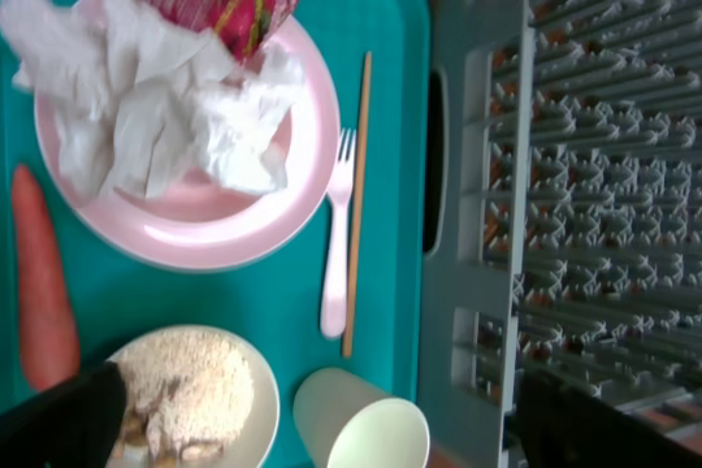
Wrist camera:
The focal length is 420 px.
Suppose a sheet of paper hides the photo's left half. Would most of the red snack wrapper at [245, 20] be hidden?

yes

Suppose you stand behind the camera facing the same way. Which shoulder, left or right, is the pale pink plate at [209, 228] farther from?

right

